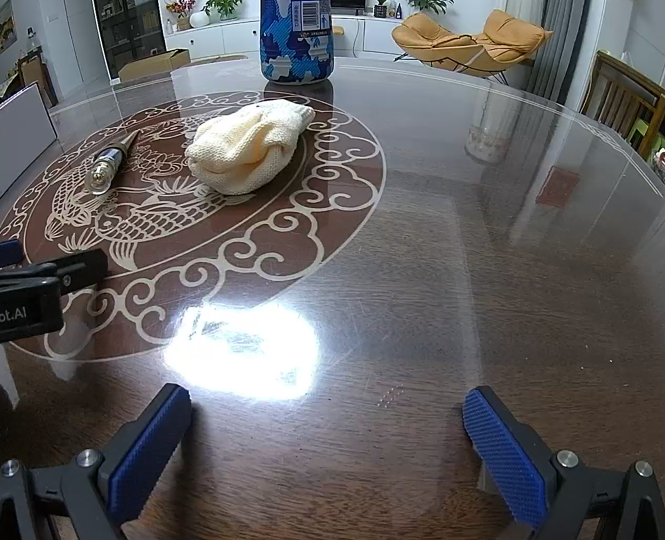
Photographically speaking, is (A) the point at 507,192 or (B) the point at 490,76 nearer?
(A) the point at 507,192

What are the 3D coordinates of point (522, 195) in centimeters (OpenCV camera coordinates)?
(14.7, -6.0, 21.6)

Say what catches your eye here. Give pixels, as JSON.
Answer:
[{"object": "glossy glass-topped wooden table", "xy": [478, 250]}, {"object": "wooden chair", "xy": [630, 103]}]

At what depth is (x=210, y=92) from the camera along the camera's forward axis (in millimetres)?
349

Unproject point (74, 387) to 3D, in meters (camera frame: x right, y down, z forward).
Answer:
(-0.123, 0.053, 0.110)

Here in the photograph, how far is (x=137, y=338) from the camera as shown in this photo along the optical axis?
13.0cm

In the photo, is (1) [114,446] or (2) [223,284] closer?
(1) [114,446]

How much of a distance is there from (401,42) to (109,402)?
2.08 metres

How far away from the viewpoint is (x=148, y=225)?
7.13 inches

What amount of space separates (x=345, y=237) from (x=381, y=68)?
1.275 feet

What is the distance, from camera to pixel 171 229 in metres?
0.18

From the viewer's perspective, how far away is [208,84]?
0.38 meters

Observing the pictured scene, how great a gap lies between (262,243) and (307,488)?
0.12m

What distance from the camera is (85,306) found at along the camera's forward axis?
0.14 m

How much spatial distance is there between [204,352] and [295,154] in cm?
16.4

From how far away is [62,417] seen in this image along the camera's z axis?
0.10 metres

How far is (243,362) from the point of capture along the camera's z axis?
12.6 cm

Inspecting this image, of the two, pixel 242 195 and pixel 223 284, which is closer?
pixel 223 284
